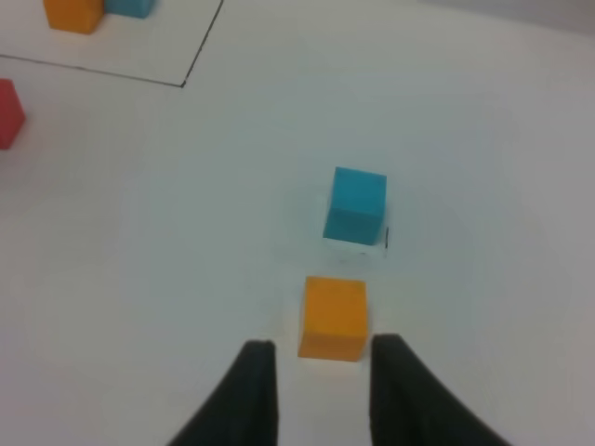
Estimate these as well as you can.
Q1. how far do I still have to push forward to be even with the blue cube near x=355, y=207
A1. approximately 11.1 inches

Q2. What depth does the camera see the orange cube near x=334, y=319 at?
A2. approximately 13.8 inches

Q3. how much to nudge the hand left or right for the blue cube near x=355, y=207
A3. right by 1.8 inches

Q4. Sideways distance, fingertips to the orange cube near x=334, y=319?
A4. right by 1.0 inches

